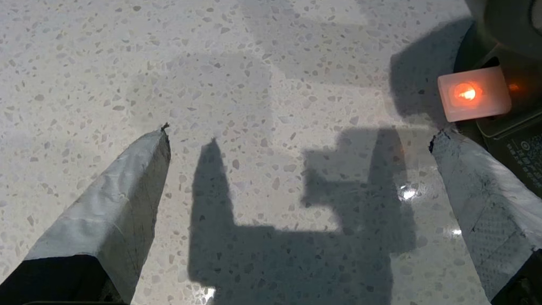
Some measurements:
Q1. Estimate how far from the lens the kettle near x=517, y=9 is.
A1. That's 8.0 centimeters.

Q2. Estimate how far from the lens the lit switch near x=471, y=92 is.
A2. That's 12.4 centimeters.

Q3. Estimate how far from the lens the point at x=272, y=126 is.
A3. That's 16.9 centimeters.

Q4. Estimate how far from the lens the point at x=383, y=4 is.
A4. That's 18.2 centimeters.

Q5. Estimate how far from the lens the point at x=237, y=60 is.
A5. That's 17.9 centimeters.

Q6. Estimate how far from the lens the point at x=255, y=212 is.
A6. That's 16.0 centimeters.

